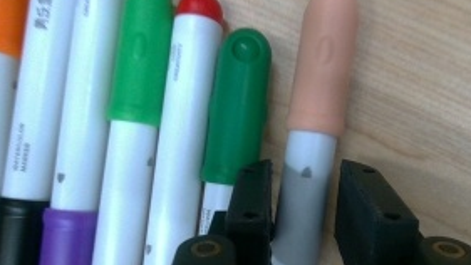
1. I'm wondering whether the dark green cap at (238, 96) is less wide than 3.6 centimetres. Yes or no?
Yes.
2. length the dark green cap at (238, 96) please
~4.6 centimetres.
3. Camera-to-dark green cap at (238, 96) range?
~10.6 centimetres.
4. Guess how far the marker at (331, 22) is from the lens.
~10.2 centimetres.
